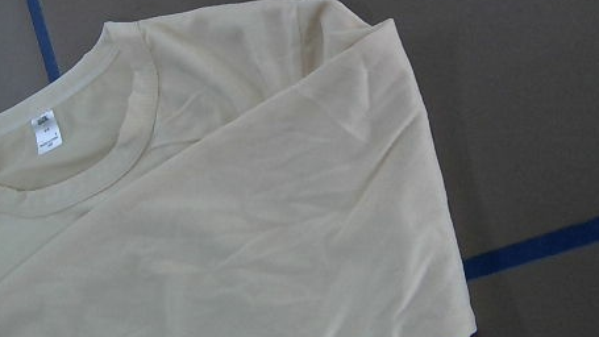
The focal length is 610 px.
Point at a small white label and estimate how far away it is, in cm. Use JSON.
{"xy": [44, 125], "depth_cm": 40.7}
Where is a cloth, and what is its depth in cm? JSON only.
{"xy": [233, 227], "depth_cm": 32.9}
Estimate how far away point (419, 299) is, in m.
0.280
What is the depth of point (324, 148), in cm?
30.6
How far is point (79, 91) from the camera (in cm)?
39.6
